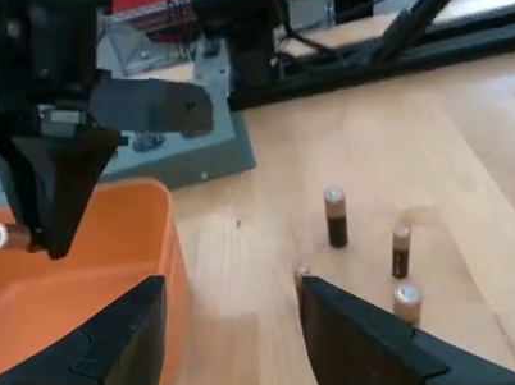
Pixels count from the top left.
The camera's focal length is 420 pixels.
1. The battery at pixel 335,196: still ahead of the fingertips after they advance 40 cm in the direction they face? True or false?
false
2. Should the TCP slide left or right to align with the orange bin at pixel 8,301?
left
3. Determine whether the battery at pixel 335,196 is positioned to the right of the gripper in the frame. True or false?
true
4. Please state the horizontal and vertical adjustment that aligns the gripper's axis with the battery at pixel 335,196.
right 7.7 cm, down 2.4 cm
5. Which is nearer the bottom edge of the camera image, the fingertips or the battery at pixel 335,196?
the fingertips
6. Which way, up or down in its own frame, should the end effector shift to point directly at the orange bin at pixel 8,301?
down
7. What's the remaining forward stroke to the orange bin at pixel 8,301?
21.7 cm
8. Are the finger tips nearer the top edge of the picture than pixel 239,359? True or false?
true
